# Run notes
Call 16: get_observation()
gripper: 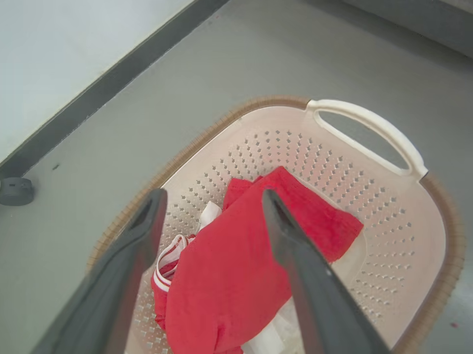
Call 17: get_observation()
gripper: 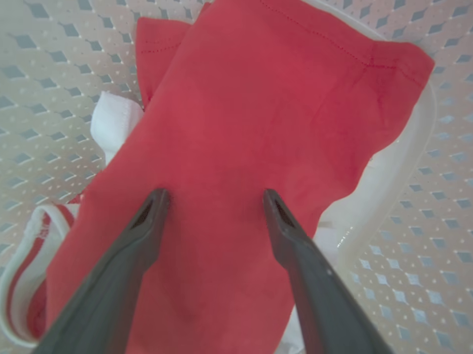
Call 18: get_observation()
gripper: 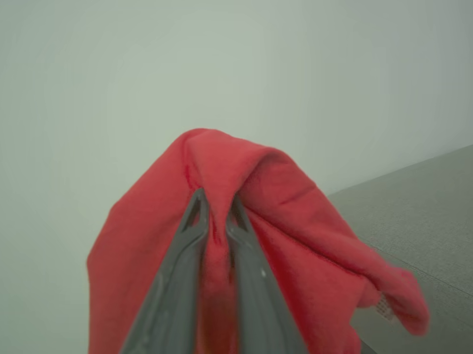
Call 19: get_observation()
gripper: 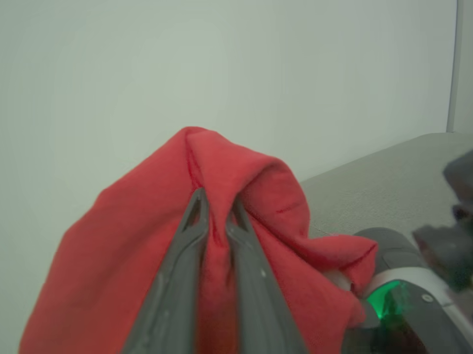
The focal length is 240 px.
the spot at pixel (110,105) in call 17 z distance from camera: 14.1 centimeters
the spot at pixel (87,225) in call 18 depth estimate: 49.2 centimeters
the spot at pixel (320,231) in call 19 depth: 52.7 centimeters
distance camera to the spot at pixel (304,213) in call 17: 13.5 centimeters
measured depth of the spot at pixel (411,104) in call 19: 113.5 centimeters
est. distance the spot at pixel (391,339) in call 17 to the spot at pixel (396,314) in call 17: 1.3 centimeters
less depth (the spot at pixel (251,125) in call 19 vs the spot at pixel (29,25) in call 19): the spot at pixel (29,25) in call 19
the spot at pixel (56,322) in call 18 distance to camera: 48.9 centimeters
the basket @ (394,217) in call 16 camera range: 24.3 centimeters
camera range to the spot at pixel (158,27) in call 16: 47.9 centimeters
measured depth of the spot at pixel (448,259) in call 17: 11.9 centimeters
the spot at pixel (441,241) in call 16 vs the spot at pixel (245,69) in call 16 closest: the spot at pixel (441,241) in call 16
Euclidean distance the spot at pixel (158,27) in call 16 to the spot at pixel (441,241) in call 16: 55.6 centimeters
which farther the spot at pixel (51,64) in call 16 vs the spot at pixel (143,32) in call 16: the spot at pixel (143,32) in call 16
